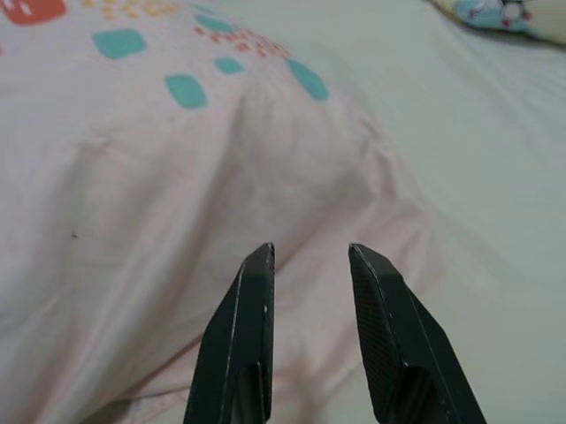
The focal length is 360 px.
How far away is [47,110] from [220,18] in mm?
155

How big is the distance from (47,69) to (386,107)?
345 millimetres

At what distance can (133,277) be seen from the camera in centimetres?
17.0

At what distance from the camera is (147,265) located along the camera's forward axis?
6.77 inches

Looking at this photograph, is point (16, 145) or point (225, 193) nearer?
point (16, 145)

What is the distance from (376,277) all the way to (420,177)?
0.270m

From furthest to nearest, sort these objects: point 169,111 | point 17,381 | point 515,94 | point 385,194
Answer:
1. point 515,94
2. point 385,194
3. point 169,111
4. point 17,381

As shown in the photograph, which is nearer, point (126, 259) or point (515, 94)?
point (126, 259)

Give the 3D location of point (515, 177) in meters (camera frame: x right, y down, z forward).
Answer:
(0.215, -0.030, 0.331)

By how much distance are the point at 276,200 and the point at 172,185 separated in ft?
0.218

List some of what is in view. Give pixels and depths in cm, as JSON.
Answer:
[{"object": "pillow", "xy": [177, 193], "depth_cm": 17.7}]

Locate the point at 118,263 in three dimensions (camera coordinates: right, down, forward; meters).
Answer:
(-0.076, 0.025, 0.167)

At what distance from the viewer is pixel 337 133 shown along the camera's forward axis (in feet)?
0.775

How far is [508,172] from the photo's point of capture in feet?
1.100

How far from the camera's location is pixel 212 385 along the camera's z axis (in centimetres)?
6.5

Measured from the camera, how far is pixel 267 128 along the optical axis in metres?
0.206

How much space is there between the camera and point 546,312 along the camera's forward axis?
0.242 meters

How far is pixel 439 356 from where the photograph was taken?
0.070 metres
